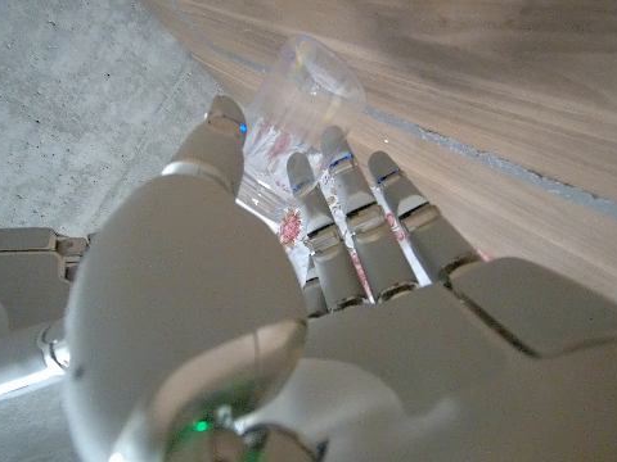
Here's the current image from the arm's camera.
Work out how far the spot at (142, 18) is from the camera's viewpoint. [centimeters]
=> 58.0 cm
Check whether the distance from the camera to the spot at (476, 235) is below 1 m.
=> yes
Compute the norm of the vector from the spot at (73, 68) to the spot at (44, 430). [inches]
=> 43.1 in
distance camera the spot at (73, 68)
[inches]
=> 21.3 in
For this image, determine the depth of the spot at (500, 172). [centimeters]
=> 23.2 cm
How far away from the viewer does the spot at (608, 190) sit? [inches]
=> 6.9 in
